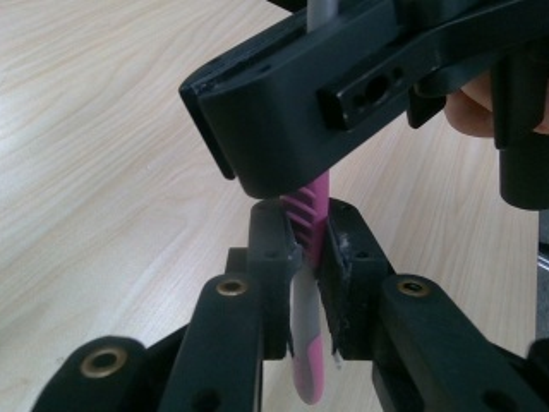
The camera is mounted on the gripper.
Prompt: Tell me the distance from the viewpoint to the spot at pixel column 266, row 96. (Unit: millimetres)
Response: 63

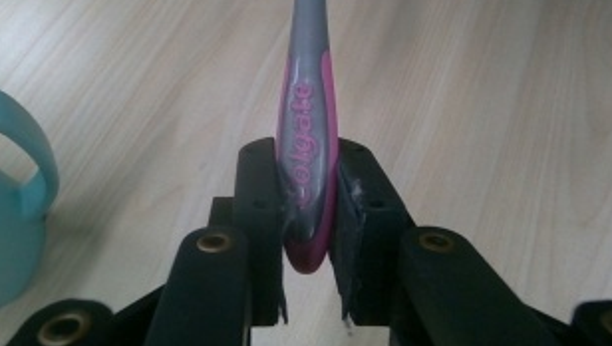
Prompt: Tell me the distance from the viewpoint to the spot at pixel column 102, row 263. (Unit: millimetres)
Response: 197

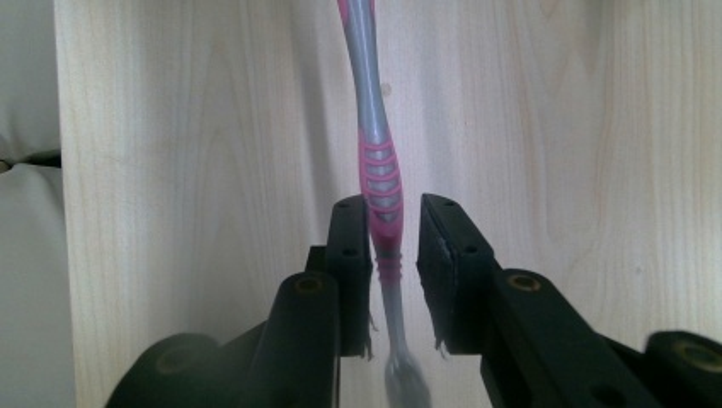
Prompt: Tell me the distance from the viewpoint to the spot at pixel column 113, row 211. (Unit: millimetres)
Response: 171

